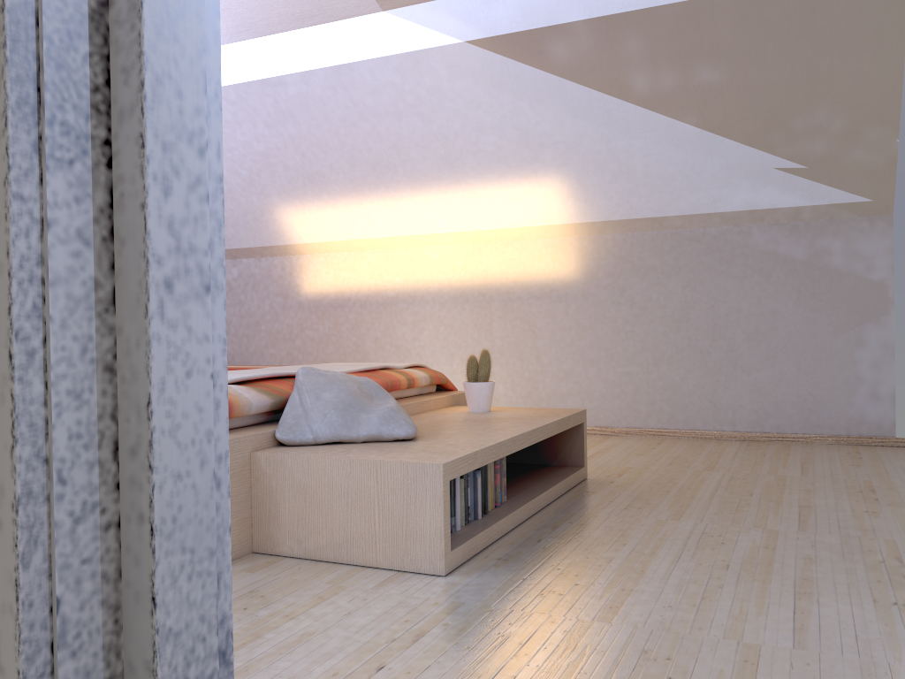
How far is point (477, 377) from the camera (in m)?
3.372
